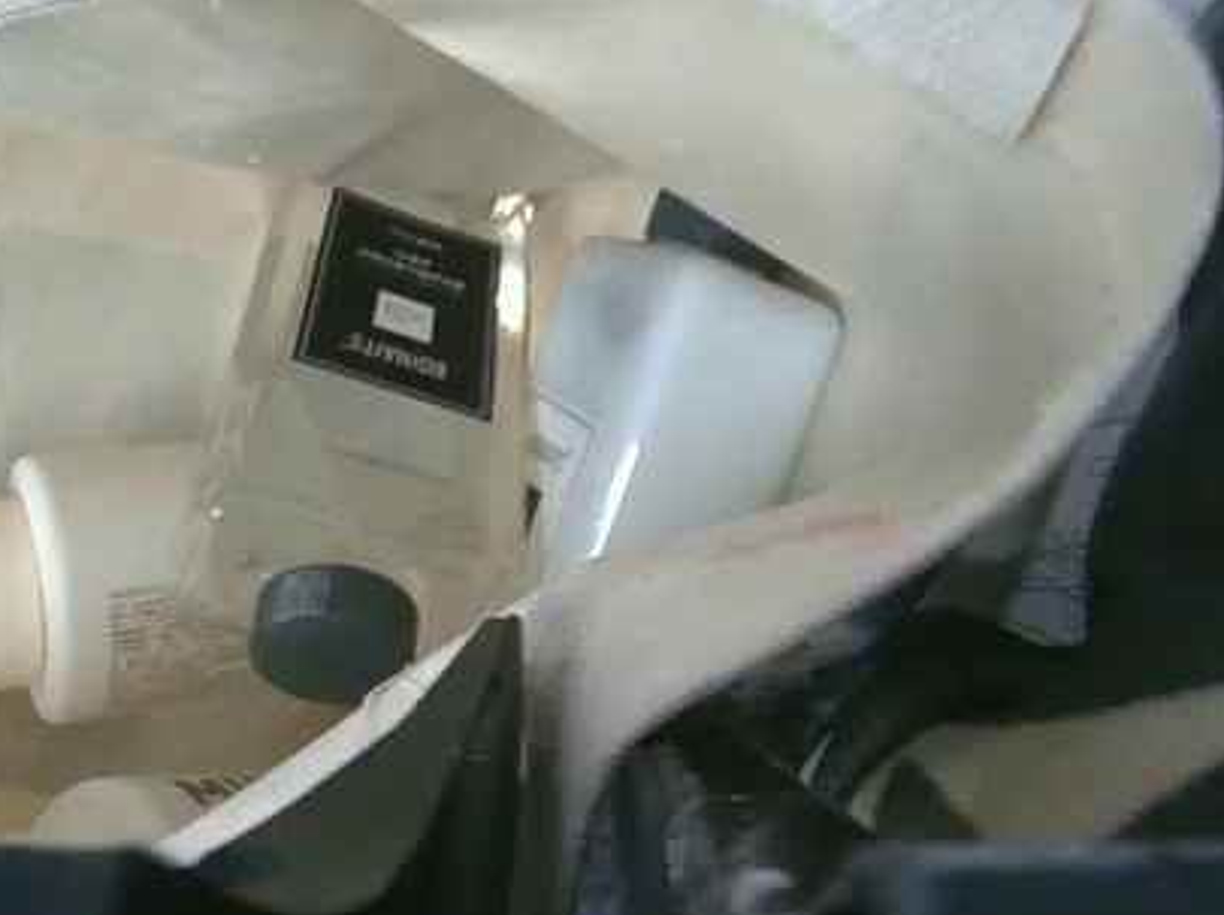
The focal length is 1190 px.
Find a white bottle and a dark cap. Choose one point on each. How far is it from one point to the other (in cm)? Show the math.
White bottle: pixel (34, 590), depth: about 27.8 cm
Dark cap: pixel (336, 626), depth: about 25.7 cm
Difference across the image: about 7.6 cm
Depth difference = 27.8 - 25.7 = 2.1 cm
Total distance = sqrt(difference across the image^2 + depth difference^2) = sqrt(7.6^2 + 2.1^2) = 7.9 cm
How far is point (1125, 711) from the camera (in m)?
0.121
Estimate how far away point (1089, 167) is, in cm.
14.5
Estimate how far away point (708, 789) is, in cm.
9.1
